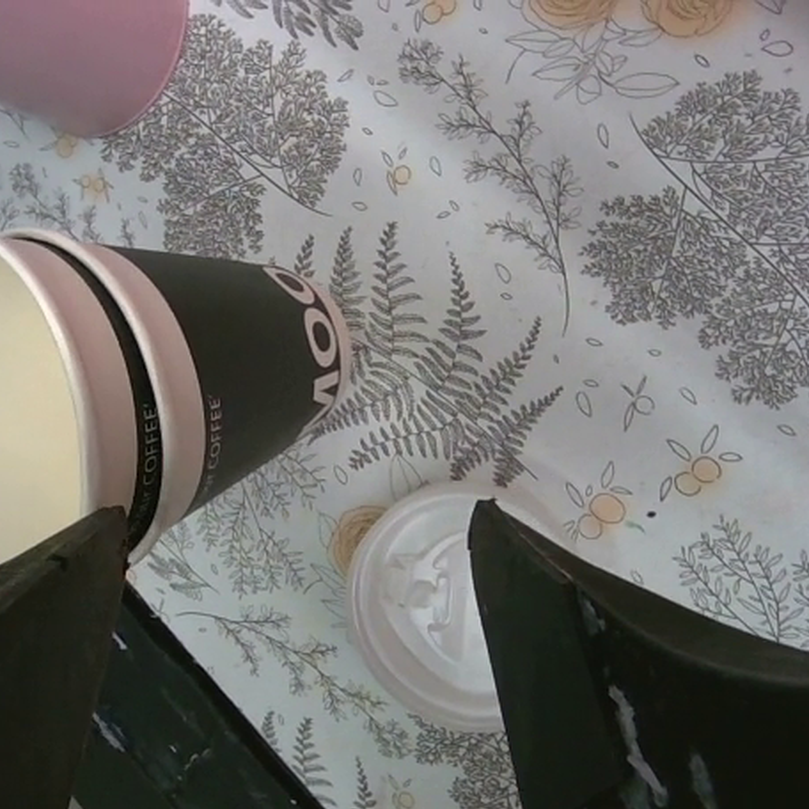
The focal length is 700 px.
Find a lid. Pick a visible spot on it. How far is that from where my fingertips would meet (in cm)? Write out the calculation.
Where the fingertips would meet: at (297, 523), depth ≈ 14.9 cm
Lid: at (416, 620), depth ≈ 27.7 cm
Forward = object depth − fingertip depth = 27.7 − 14.9 = 12.8 cm
Right of the fingertips ≈ 4.6 cm
Down from the fingertips ≈ 5.5 cm
Distance = √(forward² + right² + down²) = √(12.8² + 4.6² + 5.5²) = 14.7 cm
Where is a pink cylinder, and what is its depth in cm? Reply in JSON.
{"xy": [84, 66], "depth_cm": 29.0}
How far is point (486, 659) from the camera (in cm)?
27.1
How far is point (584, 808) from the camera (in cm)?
9.0
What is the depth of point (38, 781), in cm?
10.1
